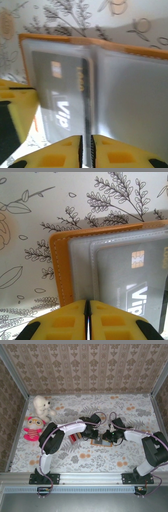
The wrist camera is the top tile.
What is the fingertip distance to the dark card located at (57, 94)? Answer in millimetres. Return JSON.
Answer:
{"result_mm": 44}
